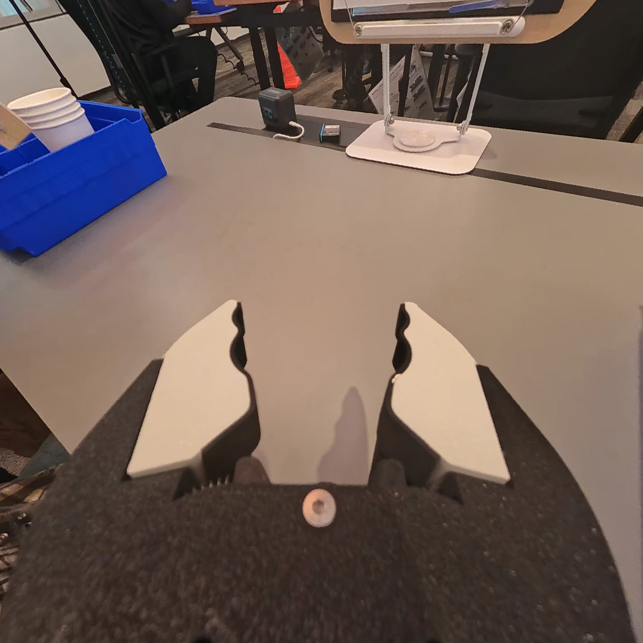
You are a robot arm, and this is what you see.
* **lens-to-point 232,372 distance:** 83 millimeters
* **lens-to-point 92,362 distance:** 292 millimeters
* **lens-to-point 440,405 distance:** 74 millimeters
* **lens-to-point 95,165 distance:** 424 millimeters
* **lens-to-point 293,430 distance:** 231 millimeters
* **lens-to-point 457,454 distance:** 62 millimeters
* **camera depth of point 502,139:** 475 millimeters
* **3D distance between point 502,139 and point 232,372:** 621 millimeters
